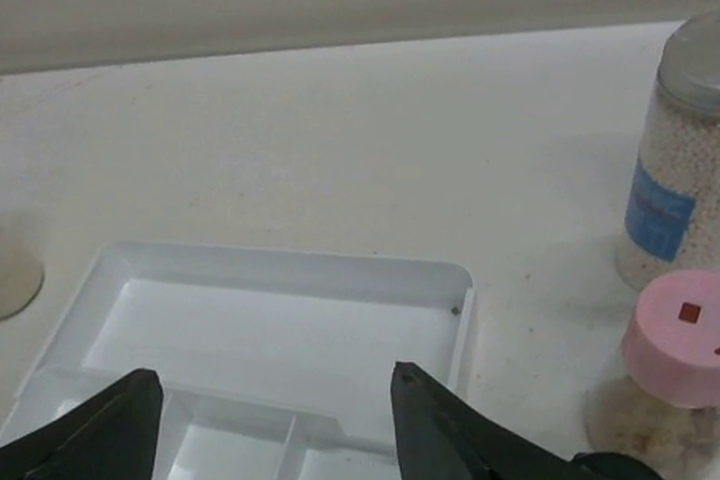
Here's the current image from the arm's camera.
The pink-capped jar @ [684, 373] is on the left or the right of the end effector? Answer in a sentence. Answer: The lateral correction needed for the pink-capped jar @ [684, 373] is to the right.
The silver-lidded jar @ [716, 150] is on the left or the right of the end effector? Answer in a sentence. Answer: The lateral correction needed for the silver-lidded jar @ [716, 150] is to the right.
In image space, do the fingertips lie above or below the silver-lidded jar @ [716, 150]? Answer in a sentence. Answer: The fingertips appear below the silver-lidded jar @ [716, 150] in the photo.
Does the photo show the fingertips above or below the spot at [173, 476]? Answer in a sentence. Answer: The fingertips appear above the spot at [173, 476] in the photo.
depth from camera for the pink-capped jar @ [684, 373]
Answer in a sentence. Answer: The pink-capped jar @ [684, 373] is at a depth of 23.8 cm.
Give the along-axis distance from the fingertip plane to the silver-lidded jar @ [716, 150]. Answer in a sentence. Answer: Depth-wise, along the approach, the silver-lidded jar @ [716, 150] lies in front of the fingers by 14.3 cm.
